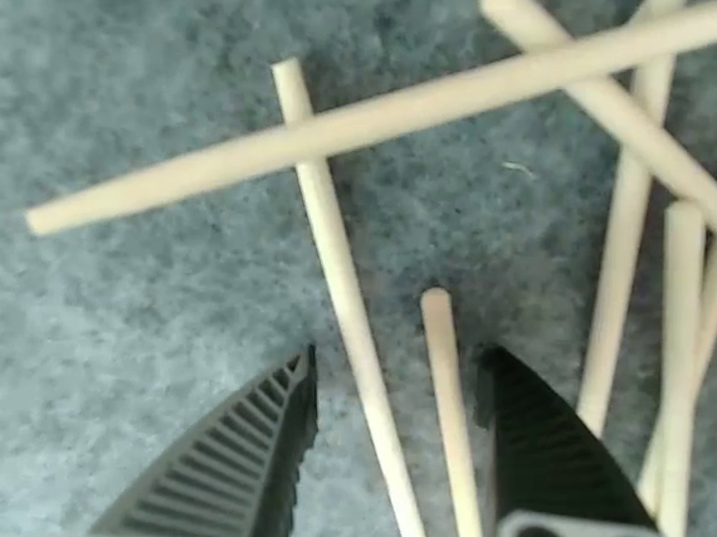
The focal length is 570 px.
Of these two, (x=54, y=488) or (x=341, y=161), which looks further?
(x=54, y=488)

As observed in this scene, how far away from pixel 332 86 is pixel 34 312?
0.227ft

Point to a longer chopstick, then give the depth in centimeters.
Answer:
(401,108), 9.0 centimeters

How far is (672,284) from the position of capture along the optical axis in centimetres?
10.8

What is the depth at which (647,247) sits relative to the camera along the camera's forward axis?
108mm

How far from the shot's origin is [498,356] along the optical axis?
11.7 cm

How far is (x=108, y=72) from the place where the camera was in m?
0.091

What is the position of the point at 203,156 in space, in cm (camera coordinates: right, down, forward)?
(-2.5, -1.8, 9.1)

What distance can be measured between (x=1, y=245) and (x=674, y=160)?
0.118 meters

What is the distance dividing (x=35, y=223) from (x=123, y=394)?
0.039 meters

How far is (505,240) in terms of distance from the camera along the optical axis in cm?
10.6

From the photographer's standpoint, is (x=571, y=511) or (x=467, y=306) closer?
(x=571, y=511)

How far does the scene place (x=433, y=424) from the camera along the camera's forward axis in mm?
123

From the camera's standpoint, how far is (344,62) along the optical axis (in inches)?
3.63

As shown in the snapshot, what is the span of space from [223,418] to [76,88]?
5.9 centimetres

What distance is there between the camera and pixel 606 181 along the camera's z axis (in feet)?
0.335

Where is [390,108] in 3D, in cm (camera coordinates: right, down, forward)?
(0.5, -2.5, 9.0)

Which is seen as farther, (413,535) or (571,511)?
(413,535)
